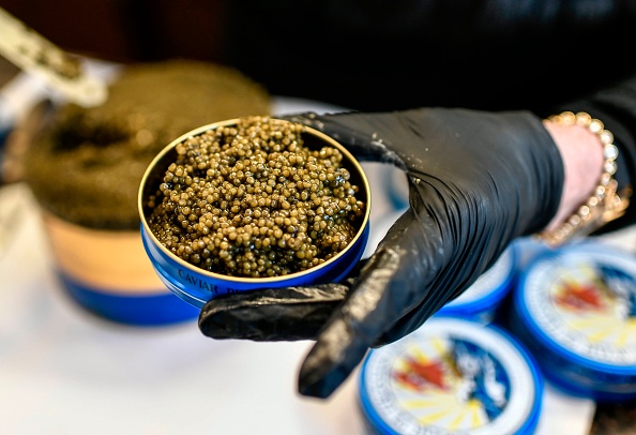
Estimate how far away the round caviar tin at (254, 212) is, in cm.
47.8
